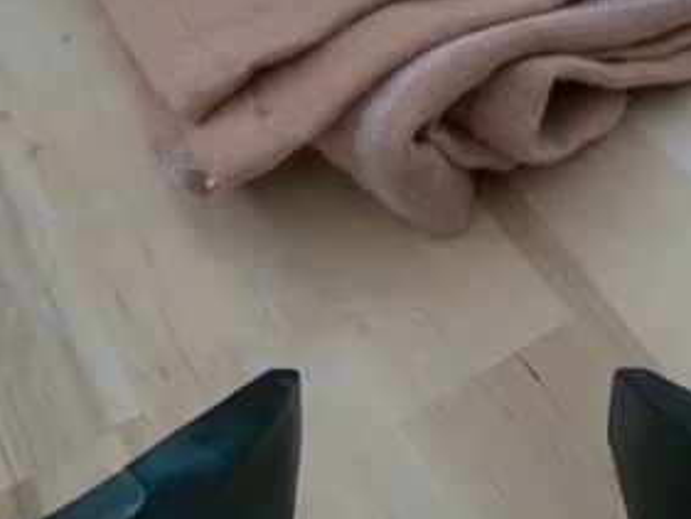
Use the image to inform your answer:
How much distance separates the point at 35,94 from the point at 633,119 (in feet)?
0.533

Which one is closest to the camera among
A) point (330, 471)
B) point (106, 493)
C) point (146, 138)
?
point (106, 493)

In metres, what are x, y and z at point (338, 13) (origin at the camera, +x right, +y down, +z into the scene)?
(-0.001, -0.056, 0.184)

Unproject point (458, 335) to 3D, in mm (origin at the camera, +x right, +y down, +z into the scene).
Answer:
(25, 17, 173)

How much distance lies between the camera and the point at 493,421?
0.161m

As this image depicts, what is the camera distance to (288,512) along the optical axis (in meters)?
0.097

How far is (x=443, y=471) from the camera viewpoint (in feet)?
0.517

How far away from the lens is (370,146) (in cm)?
17.1

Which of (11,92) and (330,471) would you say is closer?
(330,471)

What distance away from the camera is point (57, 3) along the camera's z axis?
25.0 centimetres

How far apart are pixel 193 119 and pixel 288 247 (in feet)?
0.120

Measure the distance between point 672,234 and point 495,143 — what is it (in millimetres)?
46

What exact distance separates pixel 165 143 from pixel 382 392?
0.292 feet

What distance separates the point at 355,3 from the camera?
185mm

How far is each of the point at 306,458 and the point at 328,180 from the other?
0.233ft

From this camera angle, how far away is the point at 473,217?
0.620 feet

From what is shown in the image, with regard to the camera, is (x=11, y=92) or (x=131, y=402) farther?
(x=11, y=92)

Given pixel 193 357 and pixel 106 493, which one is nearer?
pixel 106 493

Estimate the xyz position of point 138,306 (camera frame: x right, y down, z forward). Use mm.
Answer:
(-47, 11, 188)

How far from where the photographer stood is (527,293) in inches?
6.93

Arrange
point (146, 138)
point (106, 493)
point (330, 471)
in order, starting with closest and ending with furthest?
point (106, 493)
point (330, 471)
point (146, 138)

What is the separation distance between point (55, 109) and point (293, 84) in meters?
0.084

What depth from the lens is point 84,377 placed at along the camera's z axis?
0.180 meters
